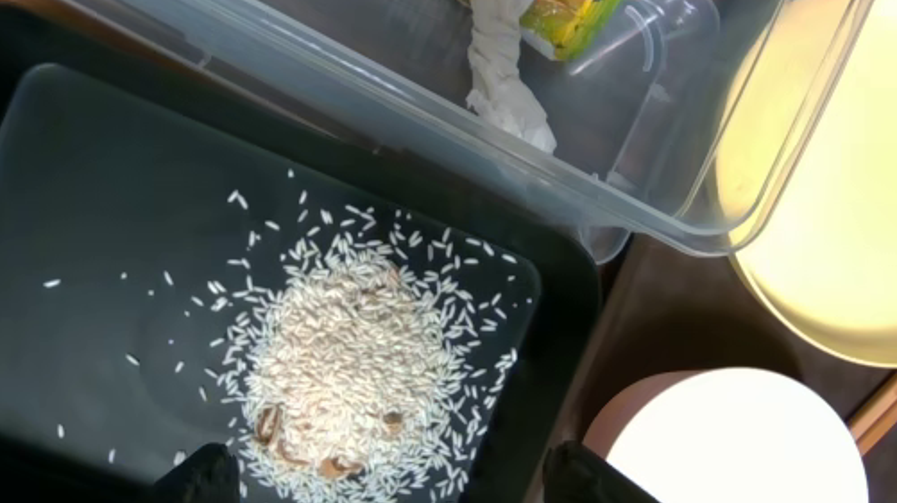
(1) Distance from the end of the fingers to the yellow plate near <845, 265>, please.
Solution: Around 29.9cm to the yellow plate near <845, 265>.
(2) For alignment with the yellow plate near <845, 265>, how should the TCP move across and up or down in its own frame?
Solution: You'd move 22.7cm right and 5.2cm down.
